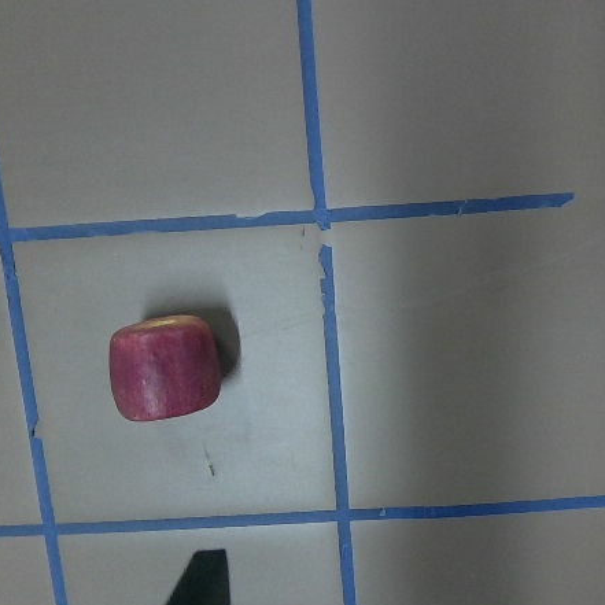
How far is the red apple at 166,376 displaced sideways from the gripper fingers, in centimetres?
Left 15.0 cm.
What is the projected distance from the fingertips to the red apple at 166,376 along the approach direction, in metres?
0.263 m.
